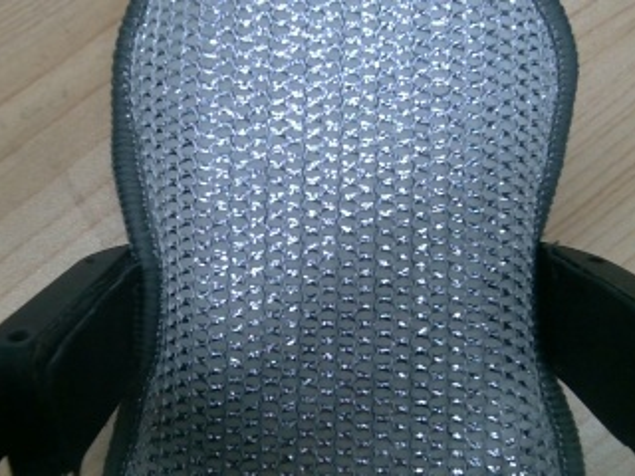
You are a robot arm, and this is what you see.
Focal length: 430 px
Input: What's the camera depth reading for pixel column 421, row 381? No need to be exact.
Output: 78 mm
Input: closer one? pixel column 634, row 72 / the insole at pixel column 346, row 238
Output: the insole at pixel column 346, row 238
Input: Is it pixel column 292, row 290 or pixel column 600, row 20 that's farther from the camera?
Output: pixel column 600, row 20
